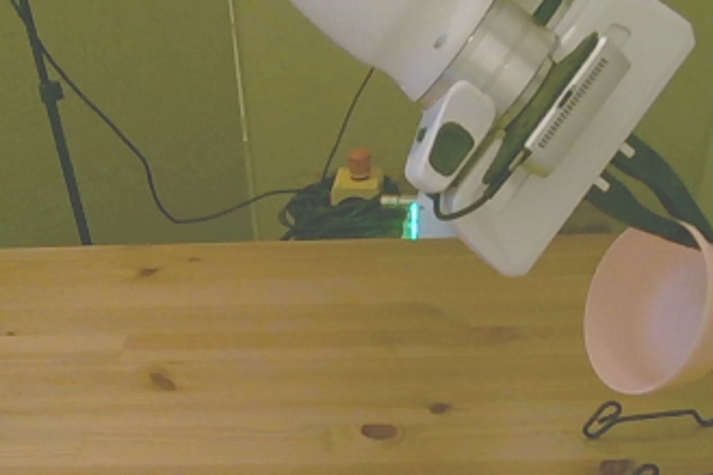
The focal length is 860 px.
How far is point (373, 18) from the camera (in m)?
0.510
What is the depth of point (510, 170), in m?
0.554
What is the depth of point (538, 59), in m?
0.518
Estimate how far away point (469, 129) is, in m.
0.528
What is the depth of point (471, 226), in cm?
55.0
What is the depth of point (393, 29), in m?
0.512
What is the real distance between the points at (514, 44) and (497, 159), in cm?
7.1
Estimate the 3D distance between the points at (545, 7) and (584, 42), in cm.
3.4
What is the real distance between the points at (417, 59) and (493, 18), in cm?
5.0
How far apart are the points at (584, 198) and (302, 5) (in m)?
0.220
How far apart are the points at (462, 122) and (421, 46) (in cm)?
5.2
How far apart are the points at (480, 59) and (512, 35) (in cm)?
2.5
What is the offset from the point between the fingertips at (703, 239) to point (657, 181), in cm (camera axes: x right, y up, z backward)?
-3.9, 3.7, 2.1
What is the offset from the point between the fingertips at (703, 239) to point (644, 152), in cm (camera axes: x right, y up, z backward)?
-4.9, 5.5, 2.5
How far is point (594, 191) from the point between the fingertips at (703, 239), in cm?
8.9
